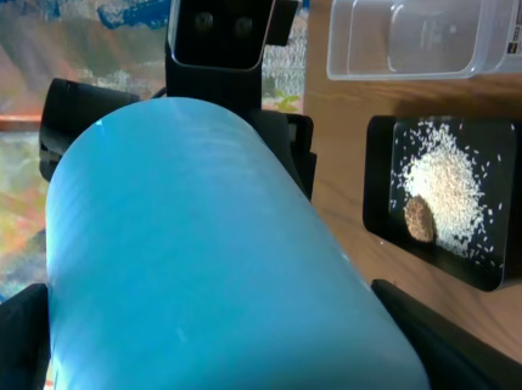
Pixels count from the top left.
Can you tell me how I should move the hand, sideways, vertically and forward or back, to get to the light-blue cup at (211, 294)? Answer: The move is 0.1 cm right, 2.8 cm up and 2.4 cm back.
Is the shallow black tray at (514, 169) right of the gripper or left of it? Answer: Right, no doubt.
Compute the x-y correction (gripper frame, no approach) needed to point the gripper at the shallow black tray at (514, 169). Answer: To line the gripper up with the shallow black tray at (514, 169) in its own frame, it should move 29.1 cm right and 8.5 cm down.
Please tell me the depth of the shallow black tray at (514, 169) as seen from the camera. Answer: Approximately 37.5 cm.
